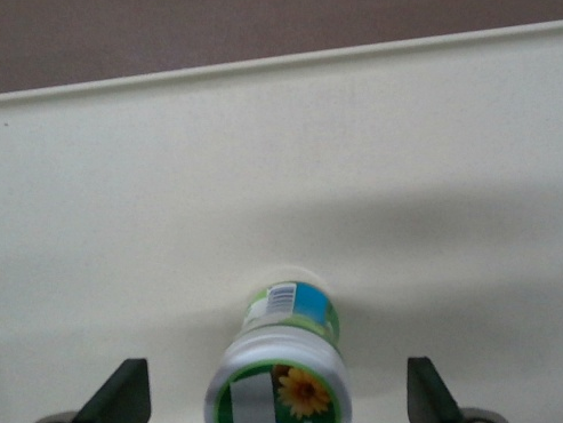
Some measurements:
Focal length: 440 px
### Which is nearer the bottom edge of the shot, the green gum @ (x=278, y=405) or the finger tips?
the green gum @ (x=278, y=405)

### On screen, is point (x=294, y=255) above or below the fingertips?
above

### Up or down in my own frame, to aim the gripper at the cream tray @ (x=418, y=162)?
up

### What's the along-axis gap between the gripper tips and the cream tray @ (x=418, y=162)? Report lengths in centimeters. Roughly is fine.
roughly 8 centimeters

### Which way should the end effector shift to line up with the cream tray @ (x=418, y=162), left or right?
right

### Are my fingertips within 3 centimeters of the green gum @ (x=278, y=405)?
yes

